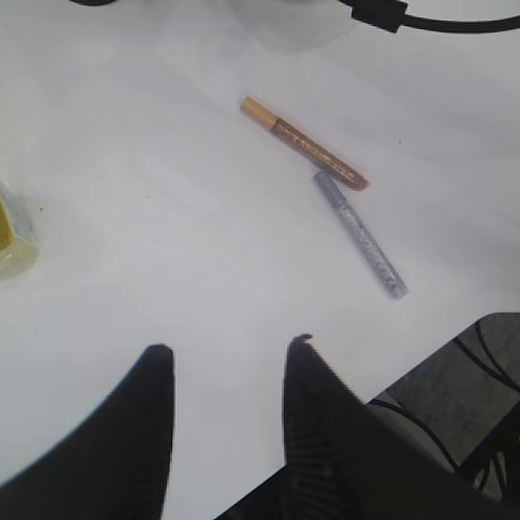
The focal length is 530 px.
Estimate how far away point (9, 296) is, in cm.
40.6
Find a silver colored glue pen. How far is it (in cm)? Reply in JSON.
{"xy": [387, 273], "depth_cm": 45.8}
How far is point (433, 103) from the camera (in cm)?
49.5
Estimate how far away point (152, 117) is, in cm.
44.2
